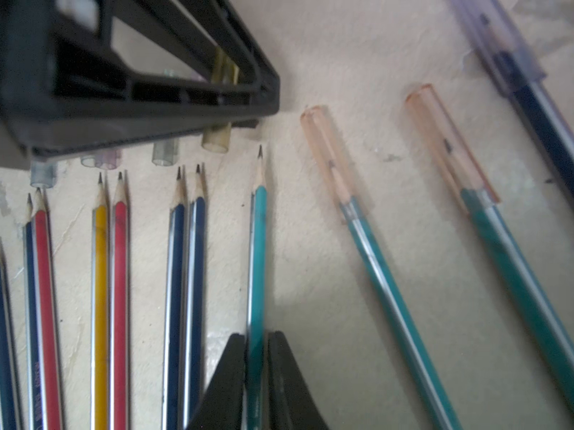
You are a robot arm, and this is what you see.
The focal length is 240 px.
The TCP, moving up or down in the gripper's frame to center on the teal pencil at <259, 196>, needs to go 0.046 meters up.
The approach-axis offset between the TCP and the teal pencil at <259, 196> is 0.037 meters.
